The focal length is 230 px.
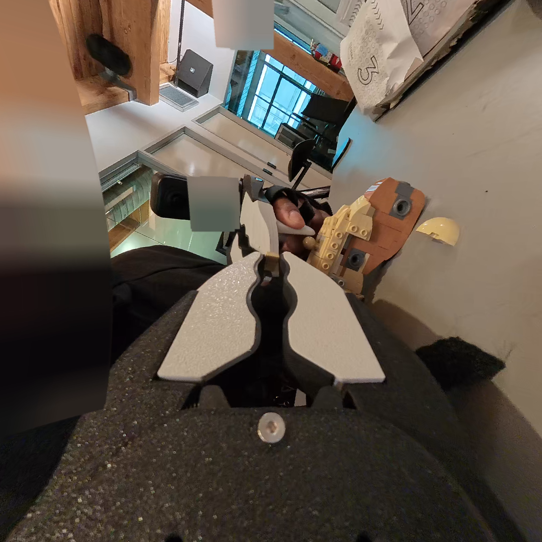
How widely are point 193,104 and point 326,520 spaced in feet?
14.884

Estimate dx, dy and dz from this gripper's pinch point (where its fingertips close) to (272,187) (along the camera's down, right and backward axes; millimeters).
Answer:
(-65, 2, -58)

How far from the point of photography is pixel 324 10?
445.6cm

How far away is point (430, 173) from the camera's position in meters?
0.189

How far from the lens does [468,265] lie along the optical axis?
0.396 feet

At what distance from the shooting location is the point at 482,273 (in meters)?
0.112

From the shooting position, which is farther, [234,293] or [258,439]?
[234,293]

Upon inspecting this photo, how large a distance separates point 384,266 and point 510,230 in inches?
3.28

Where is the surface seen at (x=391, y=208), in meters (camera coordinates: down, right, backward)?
(-0.047, 0.090, -0.171)

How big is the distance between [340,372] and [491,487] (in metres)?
0.070

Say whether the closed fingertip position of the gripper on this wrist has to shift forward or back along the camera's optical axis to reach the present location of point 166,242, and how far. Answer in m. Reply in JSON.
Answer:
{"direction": "forward", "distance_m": 3.117}

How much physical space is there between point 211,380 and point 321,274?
0.066m

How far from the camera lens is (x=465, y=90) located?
0.198 metres

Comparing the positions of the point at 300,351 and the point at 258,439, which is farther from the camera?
the point at 300,351

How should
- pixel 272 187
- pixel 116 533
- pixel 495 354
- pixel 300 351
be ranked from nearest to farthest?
pixel 116 533 → pixel 300 351 → pixel 495 354 → pixel 272 187

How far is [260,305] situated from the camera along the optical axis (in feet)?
0.910

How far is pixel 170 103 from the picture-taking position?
3.298m

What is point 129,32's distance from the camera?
8.343ft

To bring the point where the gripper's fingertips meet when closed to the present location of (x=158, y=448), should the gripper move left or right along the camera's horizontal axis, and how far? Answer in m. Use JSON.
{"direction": "left", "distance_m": 0.023}

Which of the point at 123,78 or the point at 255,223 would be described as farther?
the point at 123,78

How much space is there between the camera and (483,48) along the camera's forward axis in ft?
0.662

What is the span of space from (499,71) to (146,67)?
385.0 cm

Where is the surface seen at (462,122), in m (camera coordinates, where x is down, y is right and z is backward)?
(-0.118, 0.153, -0.181)

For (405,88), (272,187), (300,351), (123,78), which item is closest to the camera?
(300,351)

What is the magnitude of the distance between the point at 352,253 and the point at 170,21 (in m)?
5.065

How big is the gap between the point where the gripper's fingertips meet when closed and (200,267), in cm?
25.4

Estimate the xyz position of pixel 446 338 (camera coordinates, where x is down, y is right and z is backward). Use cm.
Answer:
(3.4, 8.8, -11.3)
